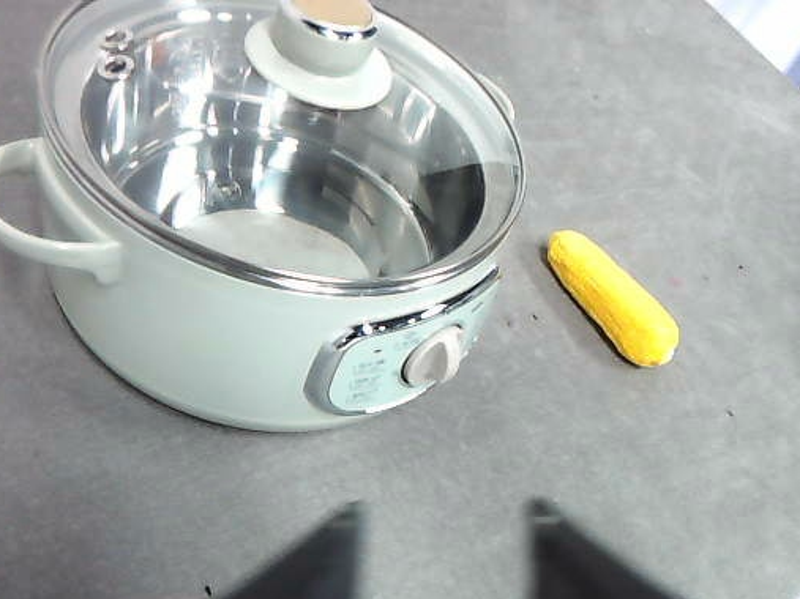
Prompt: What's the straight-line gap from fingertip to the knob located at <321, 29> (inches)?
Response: 10.2

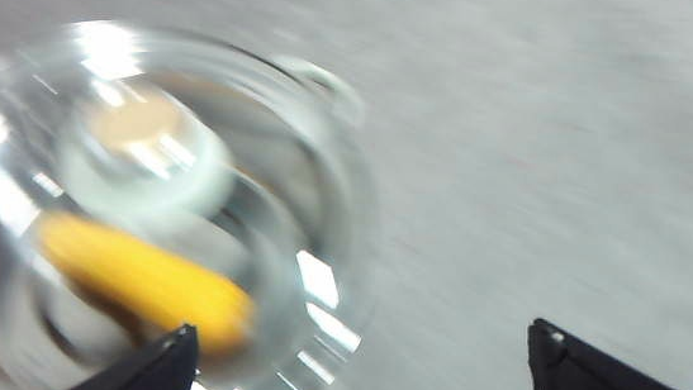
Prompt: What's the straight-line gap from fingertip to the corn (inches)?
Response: 8.8

